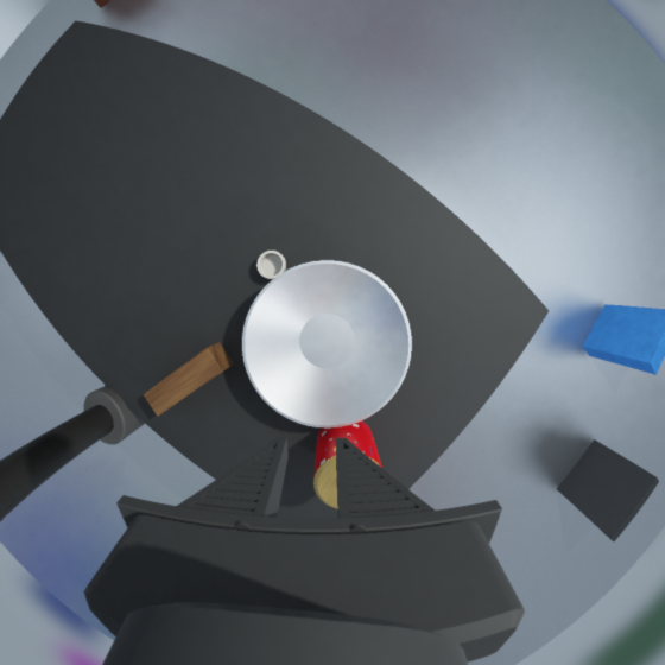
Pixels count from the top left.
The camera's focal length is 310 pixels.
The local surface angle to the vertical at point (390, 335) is 49°.
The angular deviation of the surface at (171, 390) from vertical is 90°.
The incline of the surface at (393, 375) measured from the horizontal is 41°.
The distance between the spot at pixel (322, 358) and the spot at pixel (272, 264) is 131mm.
